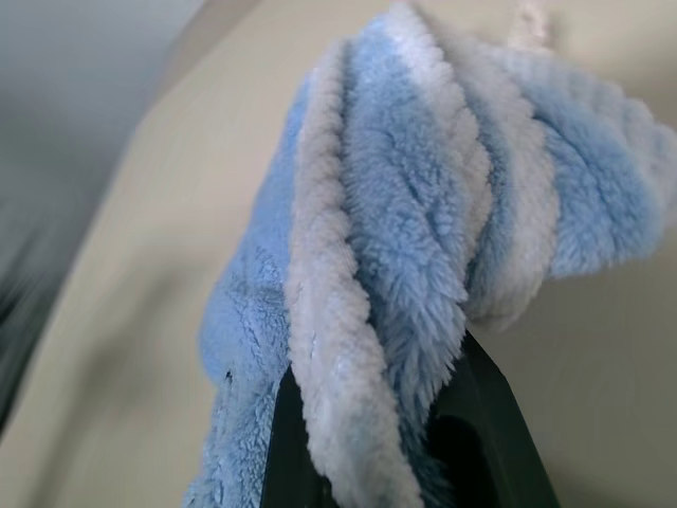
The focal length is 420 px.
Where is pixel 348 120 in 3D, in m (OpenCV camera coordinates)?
(0.003, -0.027, 0.083)

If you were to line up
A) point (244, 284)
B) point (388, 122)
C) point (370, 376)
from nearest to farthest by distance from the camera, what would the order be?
point (370, 376) < point (388, 122) < point (244, 284)

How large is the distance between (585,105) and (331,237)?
0.054m

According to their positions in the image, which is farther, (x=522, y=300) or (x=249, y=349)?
(x=249, y=349)

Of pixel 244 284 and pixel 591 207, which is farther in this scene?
pixel 244 284

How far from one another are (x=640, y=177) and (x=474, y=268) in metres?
0.031

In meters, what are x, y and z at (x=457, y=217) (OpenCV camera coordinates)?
(0.020, -0.006, 0.066)

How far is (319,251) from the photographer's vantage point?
0.209ft

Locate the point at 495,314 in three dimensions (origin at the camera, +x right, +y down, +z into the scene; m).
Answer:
(0.028, 0.011, 0.072)

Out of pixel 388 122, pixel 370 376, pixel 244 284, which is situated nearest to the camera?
pixel 370 376

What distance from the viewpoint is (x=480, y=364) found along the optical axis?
0.203 ft

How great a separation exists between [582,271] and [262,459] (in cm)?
6.8

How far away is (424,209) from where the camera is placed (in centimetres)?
6.7

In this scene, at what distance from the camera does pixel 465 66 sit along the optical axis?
3.46 inches

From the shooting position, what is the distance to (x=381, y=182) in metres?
0.071

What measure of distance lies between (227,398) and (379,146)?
2.63 inches

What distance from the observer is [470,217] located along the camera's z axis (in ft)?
0.223

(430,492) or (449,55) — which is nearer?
(430,492)

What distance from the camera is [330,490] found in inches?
2.17

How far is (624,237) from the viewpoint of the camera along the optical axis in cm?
6.9

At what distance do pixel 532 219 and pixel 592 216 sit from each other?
10 millimetres

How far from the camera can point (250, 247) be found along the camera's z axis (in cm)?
12.4
